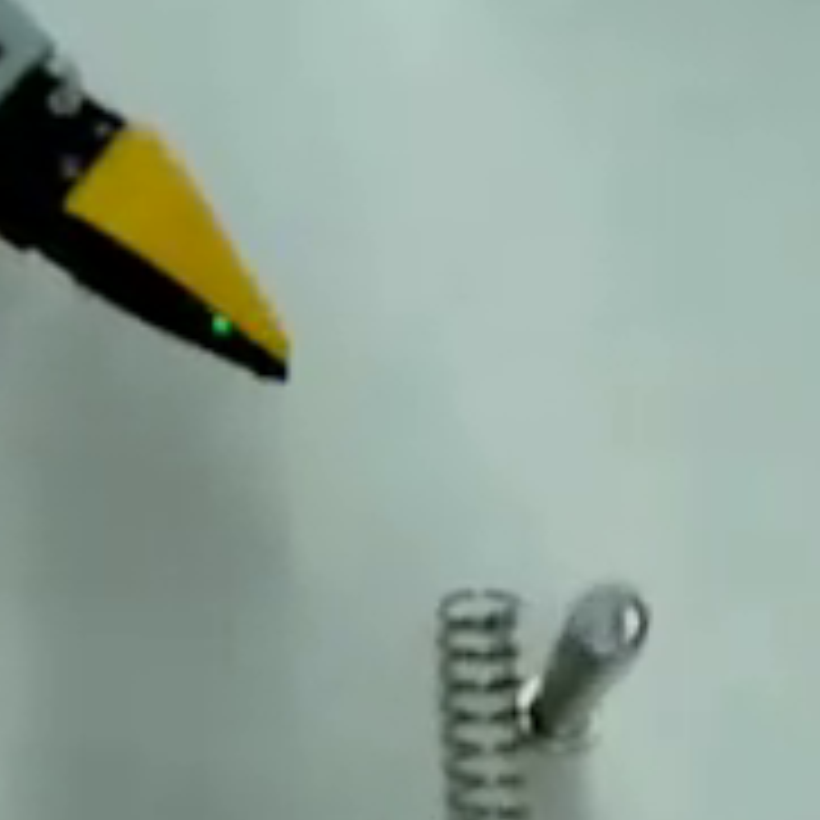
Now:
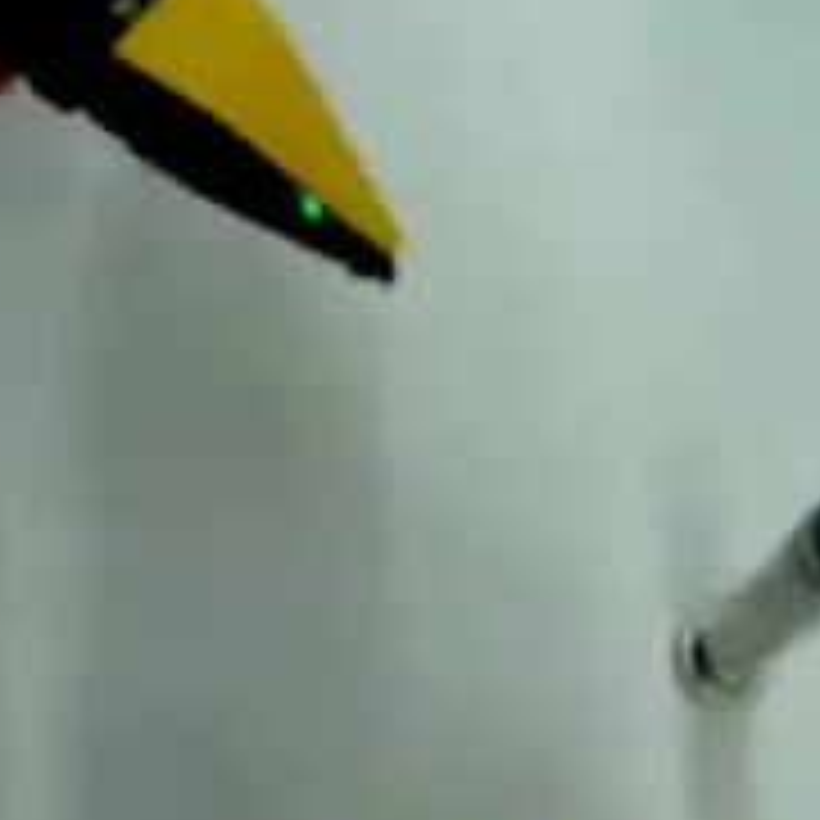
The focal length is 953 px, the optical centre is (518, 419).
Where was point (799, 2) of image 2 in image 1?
[657, 132]
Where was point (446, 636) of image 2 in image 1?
[340, 683]
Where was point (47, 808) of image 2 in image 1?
out of view
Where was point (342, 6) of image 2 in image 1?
[255, 144]
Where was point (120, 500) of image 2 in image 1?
[68, 572]
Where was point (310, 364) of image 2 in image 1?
[226, 460]
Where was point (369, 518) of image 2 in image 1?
[276, 587]
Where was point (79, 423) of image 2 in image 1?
[33, 508]
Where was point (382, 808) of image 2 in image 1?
out of view
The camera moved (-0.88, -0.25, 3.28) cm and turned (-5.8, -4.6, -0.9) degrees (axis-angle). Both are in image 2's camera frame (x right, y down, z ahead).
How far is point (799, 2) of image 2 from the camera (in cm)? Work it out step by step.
Same point in image 1: (657, 132)
Lens distortion: too large to triangulate
Depth ≈ 21.7 cm
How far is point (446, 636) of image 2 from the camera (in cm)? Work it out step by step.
Same point in image 1: (340, 683)
Lens distortion: too large to triangulate
Depth ≈ 14.7 cm
